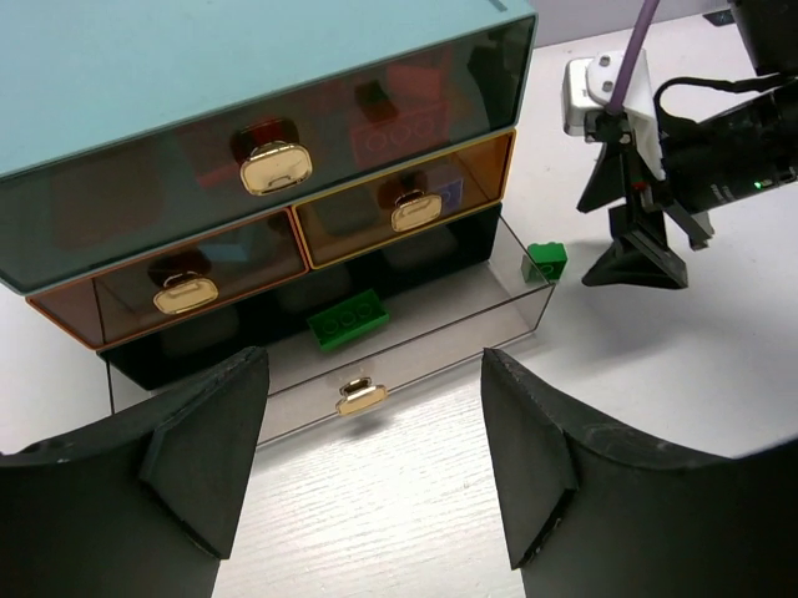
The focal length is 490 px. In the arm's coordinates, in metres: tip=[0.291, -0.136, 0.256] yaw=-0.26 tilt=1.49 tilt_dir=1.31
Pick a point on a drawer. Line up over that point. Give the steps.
Drawer: pixel (115, 305)
Going straight down, the gripper lands at: (392, 520)
Gap right in the image ≈ -0.179 m
Gap up in the image ≈ 0.108 m
Image right, in the arm's axes = (cos(yaw), sin(yaw)) = (cos(-0.26), sin(-0.26)) = (0.966, -0.257)
Image up, in the arm's axes = (-sin(yaw), cos(yaw)) = (0.257, 0.966)
Move = gap right × image right + gap up × image up = -0.179 × (0.966, -0.257) + 0.108 × (0.257, 0.966) = (-0.145, 0.150) m
Target = tip + move = (0.291, -0.136) + (-0.145, 0.150) = (0.146, 0.014) m
Distance to move = √((-0.145)² + 0.150²) = 0.209 m
Lined up already (within 0.02 m)? 0.209 ≥ 0.02, so no
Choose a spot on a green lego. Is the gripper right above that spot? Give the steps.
Green lego: pixel (355, 317)
Going straight down, the gripper lands at: (392, 520)
Gap right in the image ≈ -0.031 m
Gap up in the image ≈ 0.160 m
Image right, in the arm's axes = (cos(yaw), sin(yaw)) = (cos(-0.26), sin(-0.26)) = (0.966, -0.257)
Image up, in the arm's axes = (-sin(yaw), cos(yaw)) = (0.257, 0.966)
Move = gap right × image right + gap up × image up = -0.031 × (0.966, -0.257) + 0.160 × (0.257, 0.966) = (0.011, 0.163) m
Target = tip + move = (0.291, -0.136) + (0.011, 0.163) = (0.302, 0.027) m
Distance to move = √(0.011² + 0.163²) = 0.163 m
Lined up (within 0.02 m)? 0.163 ≥ 0.02, so no
